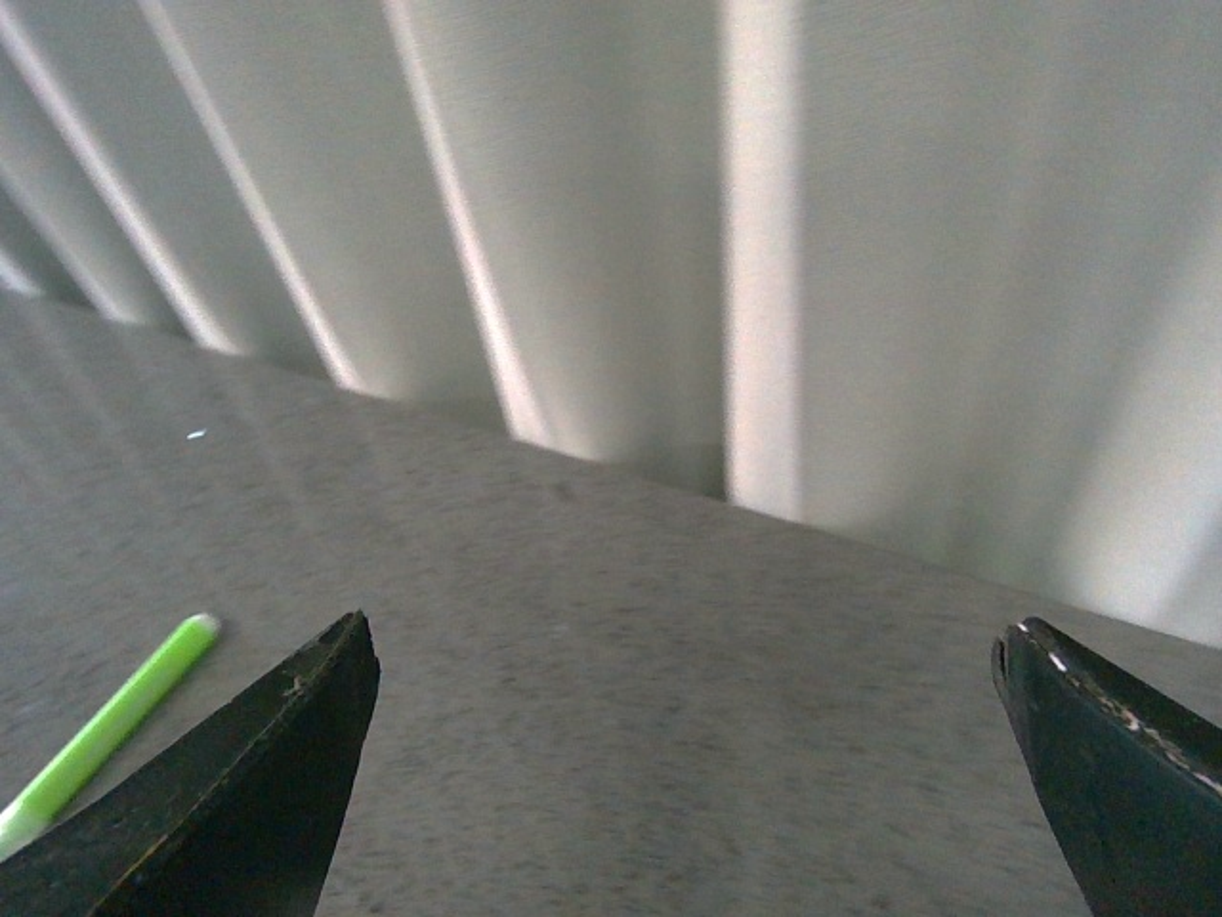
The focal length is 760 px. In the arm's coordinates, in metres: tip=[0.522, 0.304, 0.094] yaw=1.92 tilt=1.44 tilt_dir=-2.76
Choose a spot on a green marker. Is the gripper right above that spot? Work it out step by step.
Green marker: pixel (31, 812)
Going straight down, the gripper lands: below the picture
Gap right in the picture ≈ -0.284 m
Gap up in the picture ≈ 0.092 m
Picture right, in the arm's axes = (cos(yaw), sin(yaw)) = (cos(1.92), sin(1.92)) = (-0.342, 0.940)
Picture up, in the arm's axes = (-sin(yaw), cos(yaw)) = (-0.940, -0.342)
Move = gap right × picture right + gap up × picture up = -0.284 × (-0.342, 0.940) + 0.092 × (-0.940, -0.342) = (0.011, -0.298) m
New position = tip + move = (0.522, 0.304) + (0.011, -0.298) = (0.533, 0.006) m
Length of the move = √(0.011² + (-0.298)²) = 0.298 m
Lined up (within 0.02 m)? 0.298 ≥ 0.02, so no
